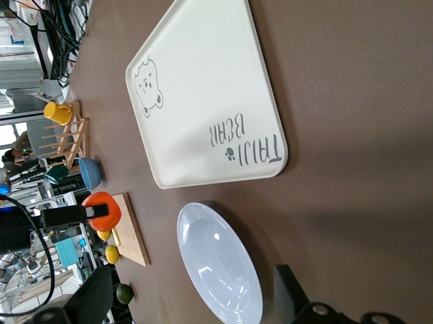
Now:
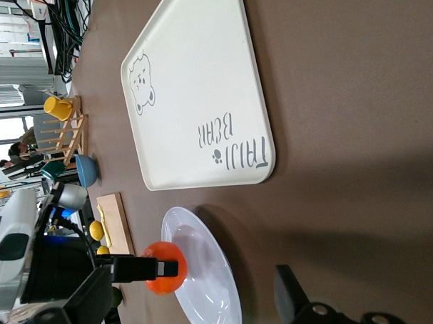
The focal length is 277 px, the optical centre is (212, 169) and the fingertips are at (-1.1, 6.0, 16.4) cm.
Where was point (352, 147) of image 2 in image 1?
[358, 141]
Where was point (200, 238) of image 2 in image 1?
[217, 230]
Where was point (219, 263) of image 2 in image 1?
[237, 251]
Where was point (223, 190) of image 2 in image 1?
[238, 185]
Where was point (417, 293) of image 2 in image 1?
[421, 263]
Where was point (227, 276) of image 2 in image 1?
[246, 263]
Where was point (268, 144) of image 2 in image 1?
[280, 141]
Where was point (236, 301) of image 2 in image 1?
[256, 285]
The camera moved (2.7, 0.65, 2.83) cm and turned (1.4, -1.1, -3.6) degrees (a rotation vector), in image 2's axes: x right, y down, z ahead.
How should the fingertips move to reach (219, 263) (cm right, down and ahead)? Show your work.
In image 1: (237, 251)
Lens distortion: small
With the camera's turn undone = (237, 251) rotated by (-1.4, 1.1, 3.6) degrees = (237, 260)
Parallax in x = 237 - 219 = 18 px
Pixels from centre = 237 - 212 = 25 px
Depth = (focal length * move right - pixels from centre * move ahead) / parallax = (277 * 2.7 - 25 * 2.83) / 18 = (747.9 - 70.75) / 18 = 677.15 / 18 = 37.6 cm
Right of the camera = (x - centre x) * depth / focal length = (219 - 212) * 37.6 / 277 = 1.0 cm
Down from the camera = (y - centre y) * depth / focal length = (263 - 169) * 37.6 / 277 = 12.8 cm
From the fingertips = (right, down, depth) - fingertips = (1.0, 12.8, 37.6) - (-1.1, 6.0, 16.4) = (2.1, 6.8, 21.2) cm
Between the fingers? no
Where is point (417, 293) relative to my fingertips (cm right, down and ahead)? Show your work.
In image 1: (421, 263)
Lens distortion: small
With the camera's turn undone = (421, 263) rotated by (-1.4, 1.1, 3.6) degrees = (425, 286)
Parallax in x = 425 - 417 = 8 px, too small to triangulate
Depth by eye ~ 19.3 cm
Right of the camera ~ 14.5 cm
Down from the camera ~ 8.8 cm
From the fingertips = (right, down, depth) - fingertips = (14.5, 8.8, 19.3) - (-1.1, 6.0, 16.4) = (15.6, 2.8, 2.9) cm
Between the fingers? no
